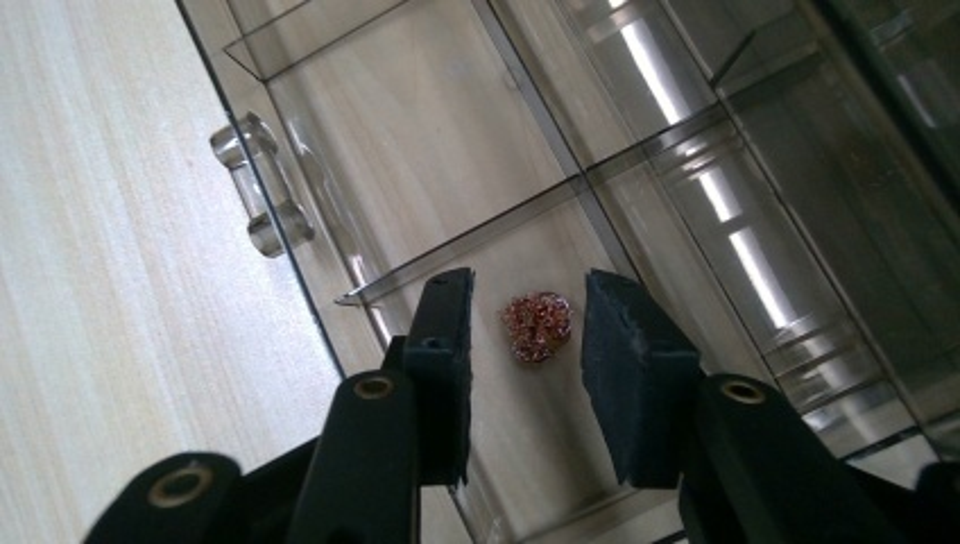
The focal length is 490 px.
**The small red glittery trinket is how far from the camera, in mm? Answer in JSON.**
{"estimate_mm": 123}

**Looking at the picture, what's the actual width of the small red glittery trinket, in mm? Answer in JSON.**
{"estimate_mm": 16}

